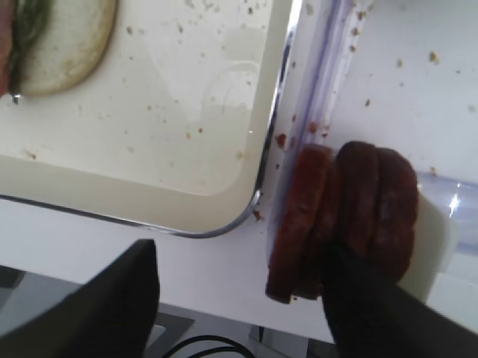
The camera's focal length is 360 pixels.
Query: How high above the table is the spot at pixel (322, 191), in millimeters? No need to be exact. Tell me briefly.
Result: It's 58 mm up.
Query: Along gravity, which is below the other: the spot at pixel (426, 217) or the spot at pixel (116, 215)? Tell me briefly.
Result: The spot at pixel (116, 215) is lower.
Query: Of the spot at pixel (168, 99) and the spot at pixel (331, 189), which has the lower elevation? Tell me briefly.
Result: It's the spot at pixel (168, 99).
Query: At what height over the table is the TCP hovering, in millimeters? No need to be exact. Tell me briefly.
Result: The drop is 65 mm.
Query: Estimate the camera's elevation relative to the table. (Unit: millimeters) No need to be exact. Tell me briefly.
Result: The camera is at 167 mm.
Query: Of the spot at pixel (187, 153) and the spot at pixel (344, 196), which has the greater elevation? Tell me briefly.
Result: The spot at pixel (344, 196) is higher.
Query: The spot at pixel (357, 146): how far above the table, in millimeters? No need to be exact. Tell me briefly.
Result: It's 38 mm up.
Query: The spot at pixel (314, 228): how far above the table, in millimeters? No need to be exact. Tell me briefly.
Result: Its height is 63 mm.
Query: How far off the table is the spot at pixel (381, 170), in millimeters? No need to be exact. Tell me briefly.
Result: It's 45 mm up.
